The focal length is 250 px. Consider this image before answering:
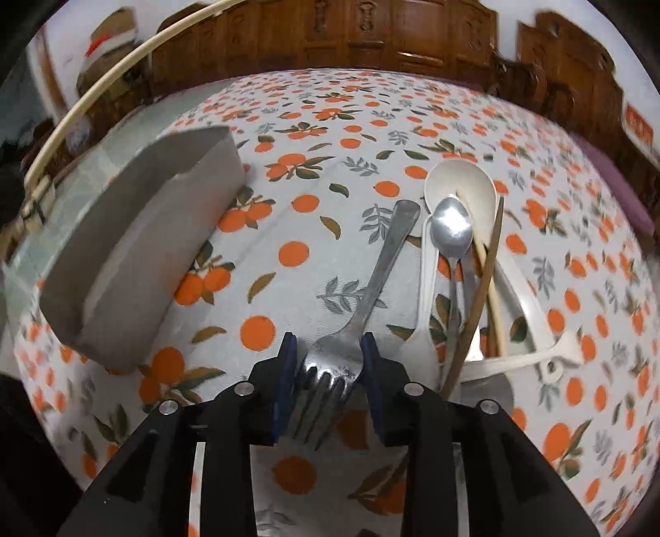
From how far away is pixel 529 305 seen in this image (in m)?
0.11

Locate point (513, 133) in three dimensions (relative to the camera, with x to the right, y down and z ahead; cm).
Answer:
(29.3, -22.9, 27.1)

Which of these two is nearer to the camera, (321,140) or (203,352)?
(203,352)

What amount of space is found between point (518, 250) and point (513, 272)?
51 mm

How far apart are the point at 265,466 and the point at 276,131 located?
325 millimetres

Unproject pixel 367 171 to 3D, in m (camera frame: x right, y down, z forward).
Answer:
(0.034, -0.095, 0.210)

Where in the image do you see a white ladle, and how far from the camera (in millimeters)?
[464, 184], 165 millimeters

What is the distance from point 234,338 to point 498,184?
0.27 meters

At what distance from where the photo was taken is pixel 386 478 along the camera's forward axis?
93 millimetres

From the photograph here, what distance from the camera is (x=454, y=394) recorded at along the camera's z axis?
10.4 centimetres

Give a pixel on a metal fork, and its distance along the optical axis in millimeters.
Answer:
(371, 289), 146 millimeters

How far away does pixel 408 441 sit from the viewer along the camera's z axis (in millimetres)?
64

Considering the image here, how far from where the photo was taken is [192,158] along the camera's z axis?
0.22 metres

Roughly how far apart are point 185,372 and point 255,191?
6.11 inches

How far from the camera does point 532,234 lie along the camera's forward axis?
0.16 meters

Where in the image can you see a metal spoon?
(451, 227)

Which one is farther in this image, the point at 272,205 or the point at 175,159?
the point at 175,159

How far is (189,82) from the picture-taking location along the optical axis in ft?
3.52

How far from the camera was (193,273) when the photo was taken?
6.47 inches

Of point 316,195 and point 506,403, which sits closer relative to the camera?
point 506,403
